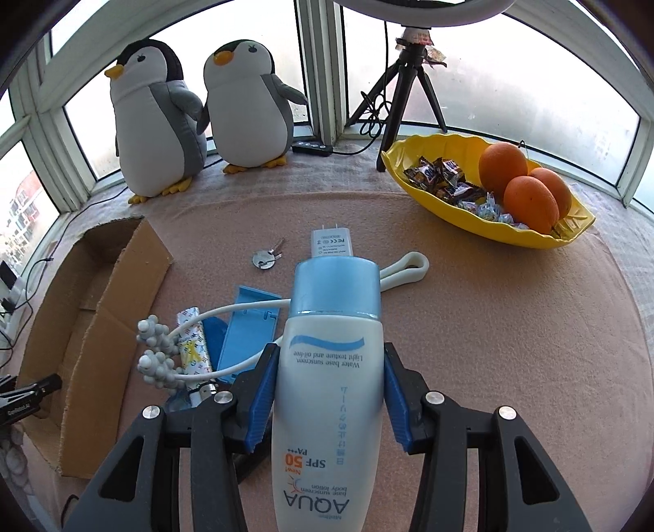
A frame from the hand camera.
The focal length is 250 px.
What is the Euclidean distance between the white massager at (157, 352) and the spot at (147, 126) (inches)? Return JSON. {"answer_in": 14.0}
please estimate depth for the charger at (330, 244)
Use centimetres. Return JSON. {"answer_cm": 21.0}
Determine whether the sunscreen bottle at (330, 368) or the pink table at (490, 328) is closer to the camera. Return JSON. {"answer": "sunscreen bottle"}
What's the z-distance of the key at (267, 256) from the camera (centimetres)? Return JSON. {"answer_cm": 23.4}
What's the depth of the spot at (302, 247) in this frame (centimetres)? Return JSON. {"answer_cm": 24.2}
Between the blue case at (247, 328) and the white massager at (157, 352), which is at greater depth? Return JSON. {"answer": "blue case"}
